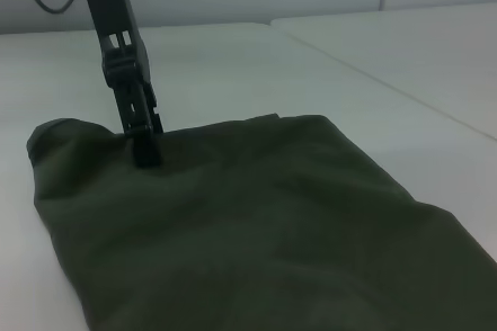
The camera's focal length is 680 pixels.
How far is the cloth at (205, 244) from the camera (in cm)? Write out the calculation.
True size ≈ 24.6 cm
Edge pixels: (54, 244), (478, 244)
Apparent size = 478 − 54 = 424 px
Depth = focal length × true size / apparent size = 680 × 24.6 / 424 = 39.5 cm
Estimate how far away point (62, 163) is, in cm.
46.8
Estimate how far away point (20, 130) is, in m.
0.56
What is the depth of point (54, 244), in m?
0.40
